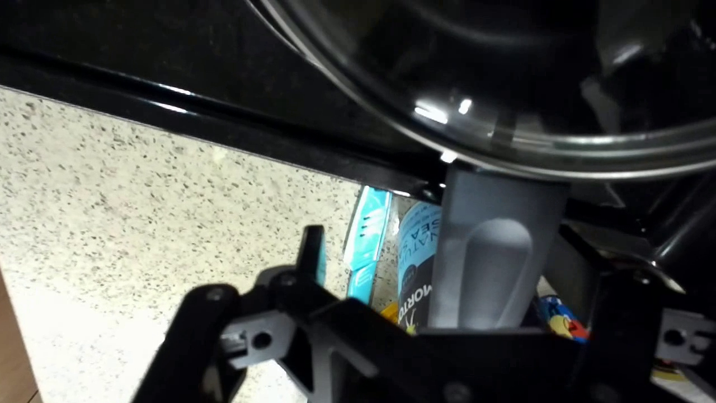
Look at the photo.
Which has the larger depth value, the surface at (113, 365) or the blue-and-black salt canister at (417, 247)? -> the surface at (113, 365)
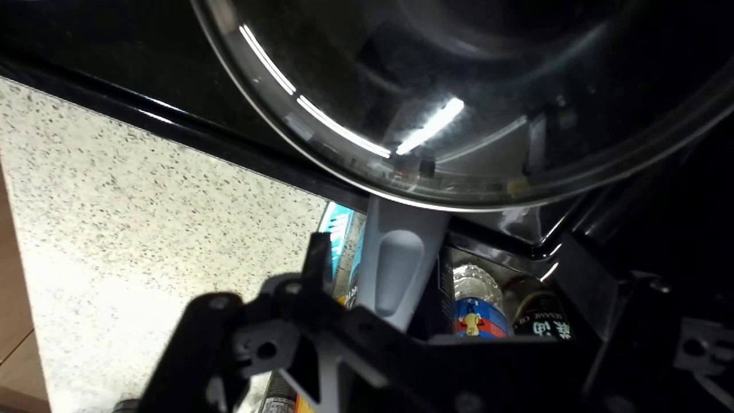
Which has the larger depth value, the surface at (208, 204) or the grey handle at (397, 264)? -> the surface at (208, 204)
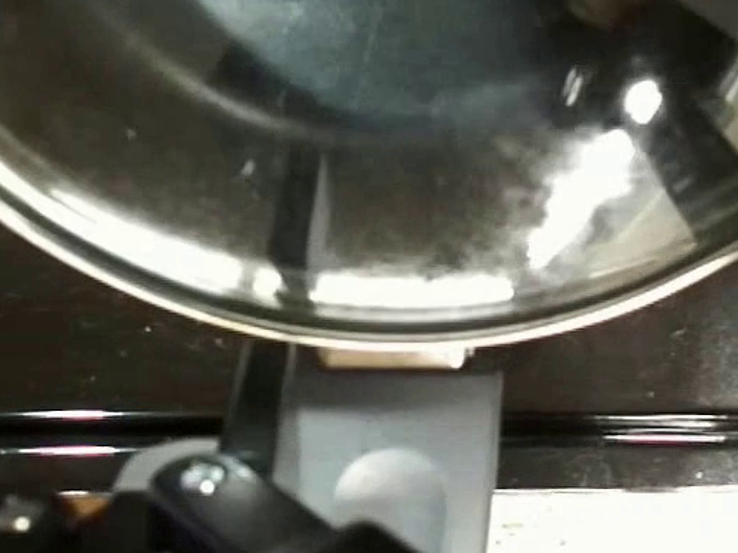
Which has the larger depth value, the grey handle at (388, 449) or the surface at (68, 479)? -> the surface at (68, 479)
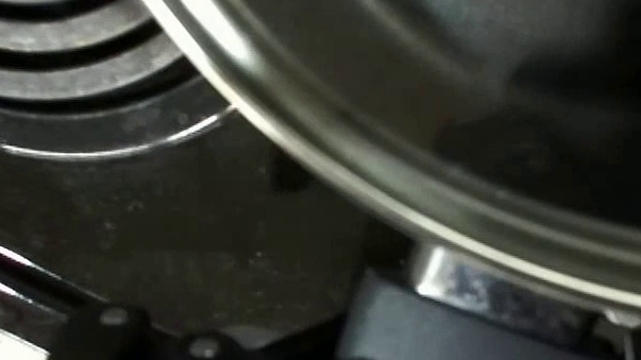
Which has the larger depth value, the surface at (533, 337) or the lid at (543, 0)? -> the lid at (543, 0)
